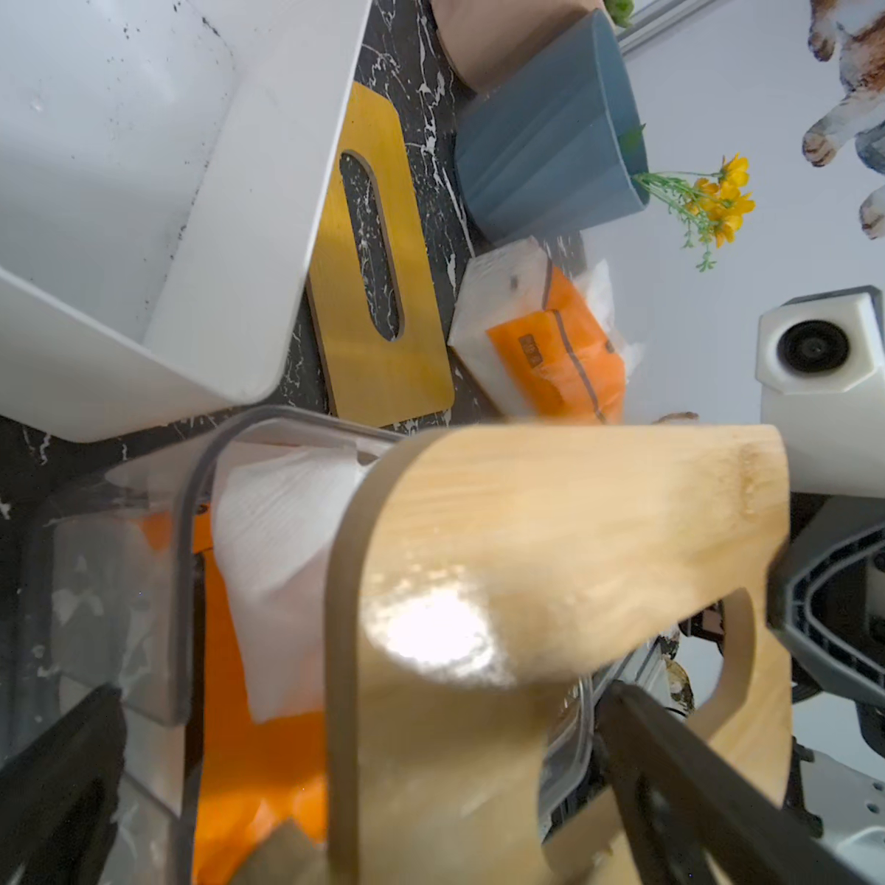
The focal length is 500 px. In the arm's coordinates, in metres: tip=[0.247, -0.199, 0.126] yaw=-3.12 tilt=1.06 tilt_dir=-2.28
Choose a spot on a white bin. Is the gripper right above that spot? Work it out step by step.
White bin: at (6, 195)
Spot straight below the gripper: (372, 712)
Gap right in the image ≈ -0.050 m
Gap up in the image ≈ 0.136 m
Image right, in the arm's axes = (cos(yaw), sin(yaw)) = (cos(-3.12), sin(-3.12)) = (-1.000, -0.022)
Image up, in the arm's axes = (-sin(yaw), cos(yaw)) = (0.022, -1.000)
Move = gap right × image right + gap up × image up = -0.050 × (-1.000, -0.022) + 0.136 × (0.022, -1.000) = (0.053, -0.135) m
Goal = tip + move = (0.247, -0.199) + (0.053, -0.135) = (0.300, -0.334) m
Distance to move = √(0.053² + (-0.135)²) = 0.145 m
Lined up (within 0.02 m)? 0.145 ≥ 0.02, so no
